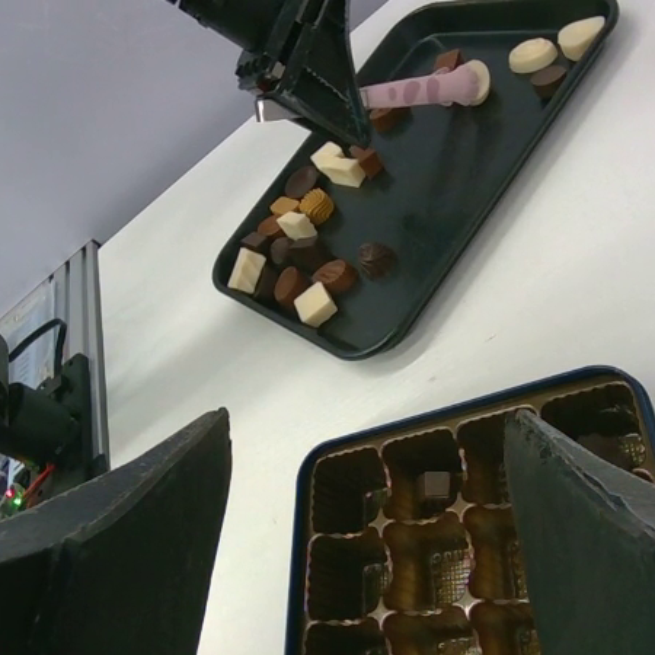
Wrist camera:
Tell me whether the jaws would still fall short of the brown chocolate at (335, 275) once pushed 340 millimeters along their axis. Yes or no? No
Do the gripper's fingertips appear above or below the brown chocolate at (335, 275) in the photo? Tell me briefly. The gripper's fingertips appear below the brown chocolate at (335, 275) in the photo.
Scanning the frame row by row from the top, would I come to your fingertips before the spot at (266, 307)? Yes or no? No.
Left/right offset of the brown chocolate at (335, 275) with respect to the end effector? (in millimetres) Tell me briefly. Should be 27 millimeters left.
